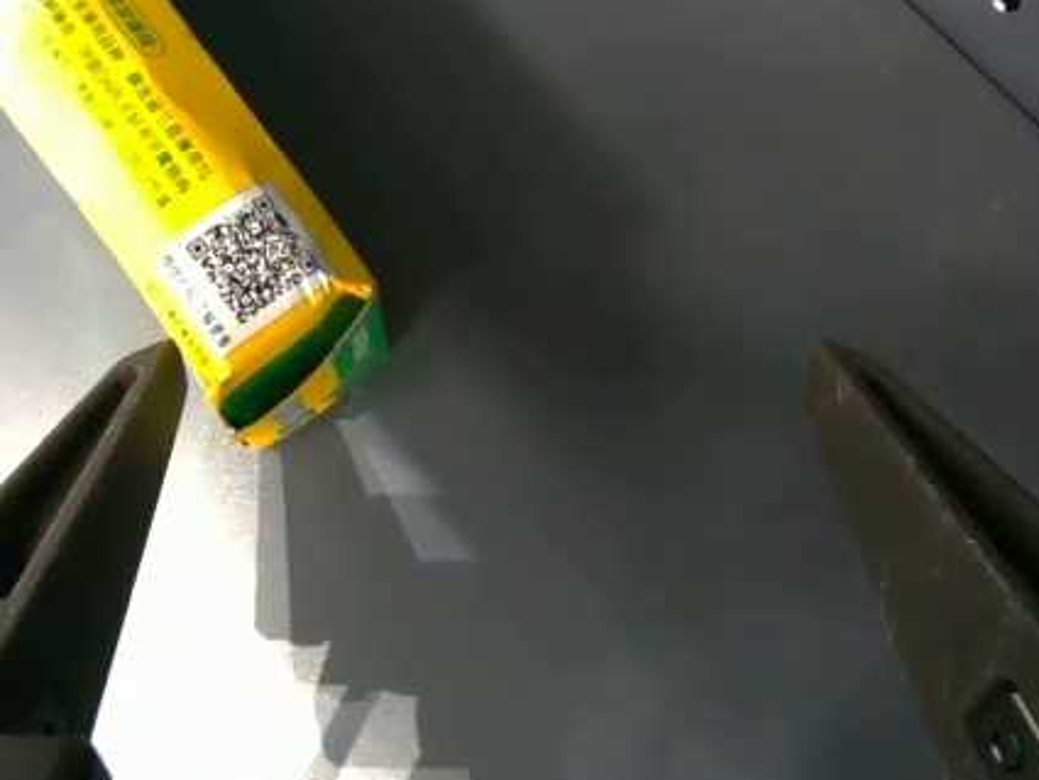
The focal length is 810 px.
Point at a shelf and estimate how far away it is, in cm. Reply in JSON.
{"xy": [627, 250], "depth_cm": 17.2}
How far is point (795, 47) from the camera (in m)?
0.18
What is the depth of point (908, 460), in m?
0.09
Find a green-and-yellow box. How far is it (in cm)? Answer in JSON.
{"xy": [174, 189], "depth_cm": 12.8}
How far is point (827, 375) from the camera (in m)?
0.12
